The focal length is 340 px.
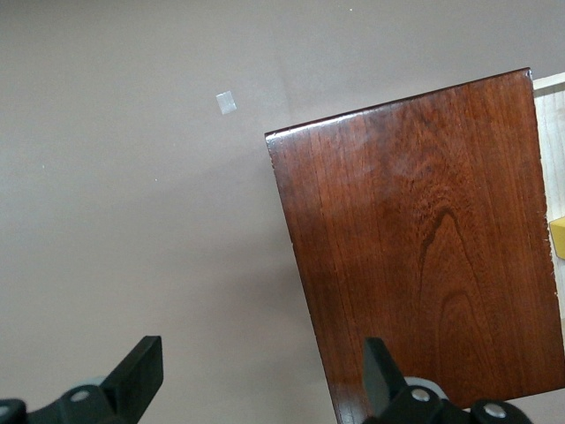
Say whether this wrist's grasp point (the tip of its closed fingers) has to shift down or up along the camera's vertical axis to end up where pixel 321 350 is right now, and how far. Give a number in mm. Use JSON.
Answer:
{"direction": "down", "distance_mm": 82}

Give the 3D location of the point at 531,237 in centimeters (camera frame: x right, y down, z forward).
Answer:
(24.8, 2.2, 34.1)

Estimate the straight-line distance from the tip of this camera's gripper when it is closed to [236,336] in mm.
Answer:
458

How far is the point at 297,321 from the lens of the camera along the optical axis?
0.58 m

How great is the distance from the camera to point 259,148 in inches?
21.14

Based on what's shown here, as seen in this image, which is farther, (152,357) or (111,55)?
(111,55)

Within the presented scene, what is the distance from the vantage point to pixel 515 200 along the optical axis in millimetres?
335

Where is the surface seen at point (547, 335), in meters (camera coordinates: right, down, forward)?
(0.278, 0.126, 0.359)

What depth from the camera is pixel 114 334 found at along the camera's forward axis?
59.6cm

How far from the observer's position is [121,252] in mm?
570

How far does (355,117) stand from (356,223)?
0.10m

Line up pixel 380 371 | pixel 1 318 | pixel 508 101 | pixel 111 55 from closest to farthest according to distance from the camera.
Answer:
pixel 380 371 → pixel 508 101 → pixel 111 55 → pixel 1 318

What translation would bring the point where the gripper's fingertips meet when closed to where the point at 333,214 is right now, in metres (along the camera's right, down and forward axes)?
(0.058, -0.064, 0.177)

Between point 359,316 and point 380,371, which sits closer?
point 380,371

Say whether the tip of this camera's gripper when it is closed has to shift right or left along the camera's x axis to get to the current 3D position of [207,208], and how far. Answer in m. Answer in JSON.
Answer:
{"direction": "left", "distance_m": 0.116}

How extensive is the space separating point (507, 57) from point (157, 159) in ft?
1.82

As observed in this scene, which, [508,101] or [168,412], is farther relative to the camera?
[168,412]

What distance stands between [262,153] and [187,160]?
120mm

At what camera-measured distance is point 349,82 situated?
0.52m

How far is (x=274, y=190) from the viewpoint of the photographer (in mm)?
548

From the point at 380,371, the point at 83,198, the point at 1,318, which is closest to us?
the point at 380,371

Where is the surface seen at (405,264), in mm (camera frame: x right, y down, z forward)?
(123, 50, 348)

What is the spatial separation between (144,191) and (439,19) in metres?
0.52

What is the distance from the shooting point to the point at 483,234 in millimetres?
341

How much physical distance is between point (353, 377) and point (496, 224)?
218 millimetres

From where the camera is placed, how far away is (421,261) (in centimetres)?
34.7

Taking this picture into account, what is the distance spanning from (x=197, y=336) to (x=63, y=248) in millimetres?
270
